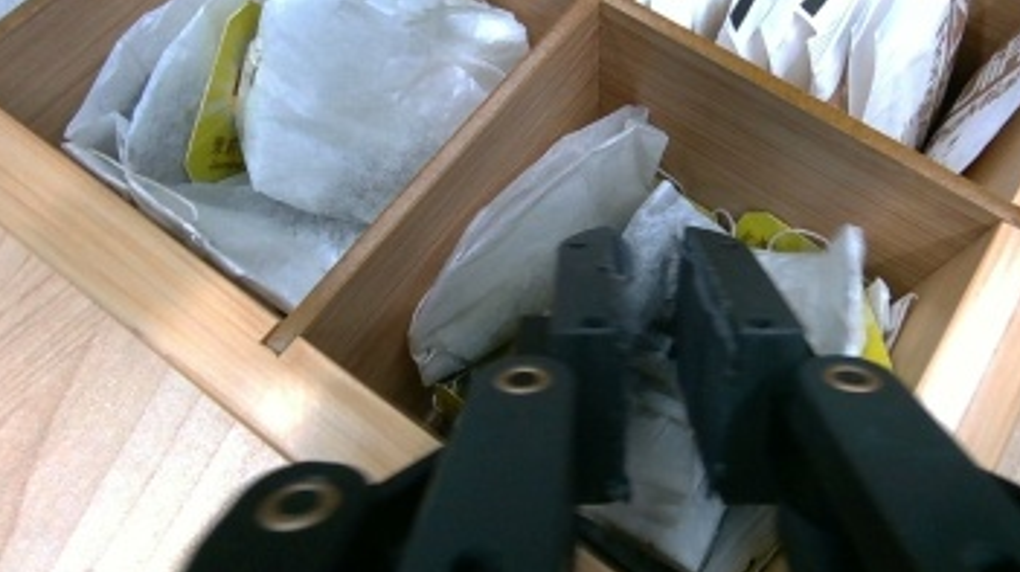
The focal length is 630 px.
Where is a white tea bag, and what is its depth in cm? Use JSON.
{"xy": [579, 190], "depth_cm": 10.7}
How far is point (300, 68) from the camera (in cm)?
10.1
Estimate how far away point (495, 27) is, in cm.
10.9
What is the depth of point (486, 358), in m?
0.106
